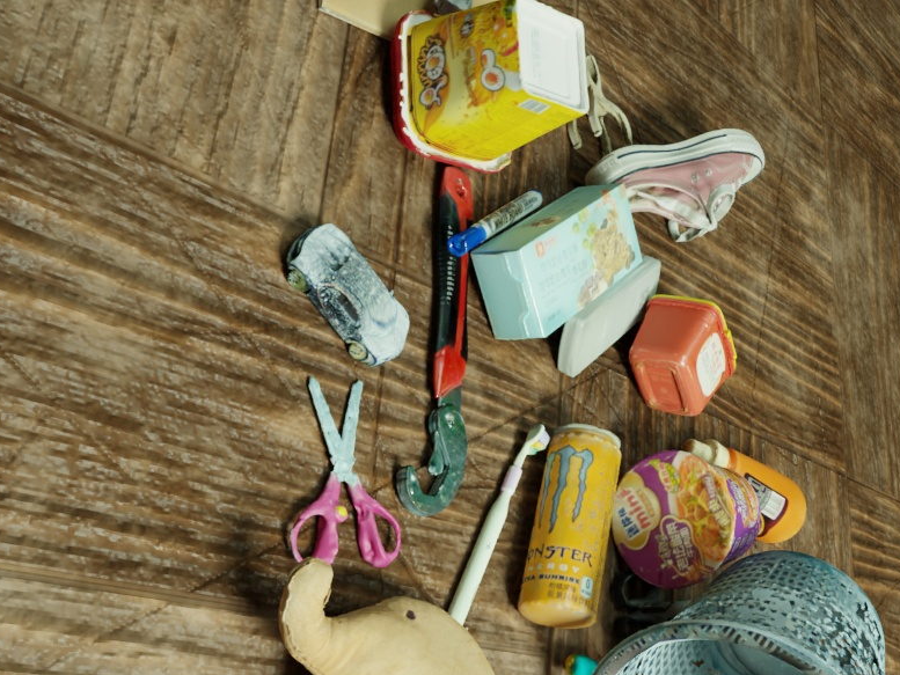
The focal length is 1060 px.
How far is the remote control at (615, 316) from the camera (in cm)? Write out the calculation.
Edges: (557, 360), (661, 270)
Physical size across the line of sight: about 11.9 cm
Size in pixels = sqrt((661 - 557)^2 + (360 - 270)^2) = 138 px
Distance from the camera = focal length * physical size / size in pixels = 1060 * 11.9 / 138 = 91.4 cm
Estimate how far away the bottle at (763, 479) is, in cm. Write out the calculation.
Edges: (693, 438), (778, 543)
Physical size across the line of sight: about 12.7 cm
Size in pixels = sqrt((778 - 693)^2 + (543 - 438)^2) = 135 px
Distance from the camera = focal length * physical size / size in pixels = 1060 * 12.7 / 135 = 99.7 cm
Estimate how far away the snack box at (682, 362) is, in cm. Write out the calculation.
Edges: (682, 296), (682, 415)
Physical size across the line of sight: about 10.6 cm
Size in pixels = 415 - 296 = 119 px
Distance from the camera = focal length * physical size / size in pixels = 1060 * 10.6 / 119 = 94.4 cm
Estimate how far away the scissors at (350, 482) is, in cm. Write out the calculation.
Edges: (312, 377), (298, 562)
Physical size across the line of sight: about 12.0 cm
Size in pixels = sqrt((312 - 298)^2 + (562 - 377)^2) = 186 px
Distance from the camera = focal length * physical size / size in pixels = 1060 * 12.0 / 186 = 68.4 cm
